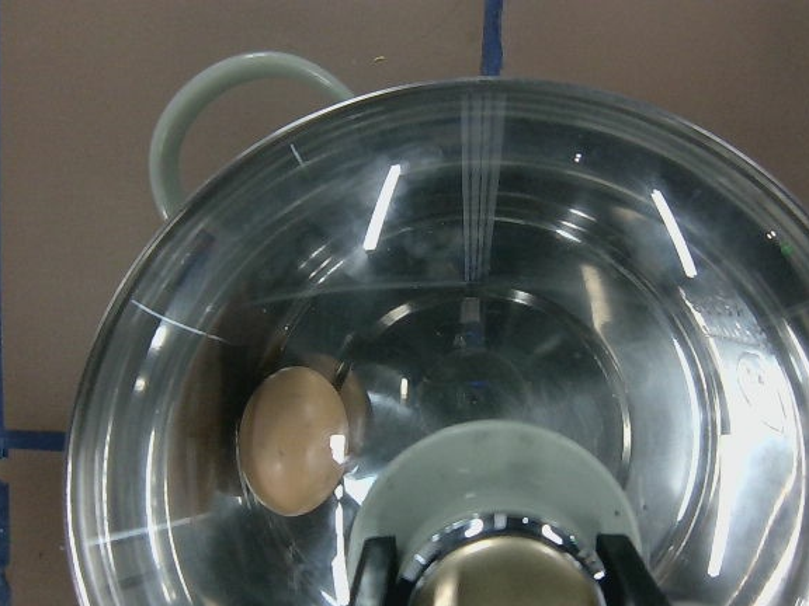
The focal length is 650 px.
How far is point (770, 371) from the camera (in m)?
0.210
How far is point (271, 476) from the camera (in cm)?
25.0
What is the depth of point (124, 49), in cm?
31.2
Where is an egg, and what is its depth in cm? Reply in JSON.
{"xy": [292, 434], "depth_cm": 25.1}
